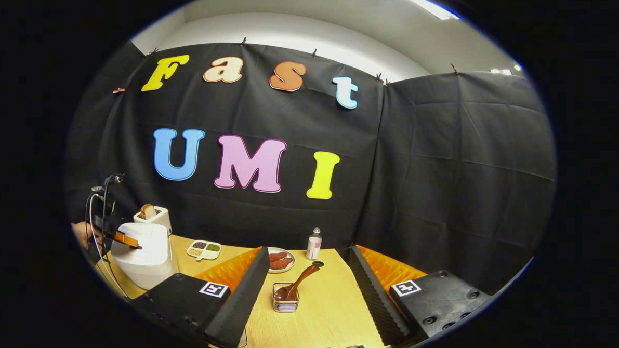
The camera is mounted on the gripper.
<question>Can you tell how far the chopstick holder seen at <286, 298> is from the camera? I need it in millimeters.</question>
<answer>Around 357 millimeters.</answer>
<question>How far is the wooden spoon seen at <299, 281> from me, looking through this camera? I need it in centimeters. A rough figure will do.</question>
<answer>Somewhere near 41 centimeters.</answer>
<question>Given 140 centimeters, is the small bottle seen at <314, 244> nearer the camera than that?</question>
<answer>Yep</answer>
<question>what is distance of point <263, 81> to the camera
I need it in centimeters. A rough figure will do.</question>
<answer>Its depth is about 80 centimeters.</answer>
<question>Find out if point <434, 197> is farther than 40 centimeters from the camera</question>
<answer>Yep</answer>
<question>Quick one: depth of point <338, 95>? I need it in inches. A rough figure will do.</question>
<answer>I'd estimate 39 inches.</answer>
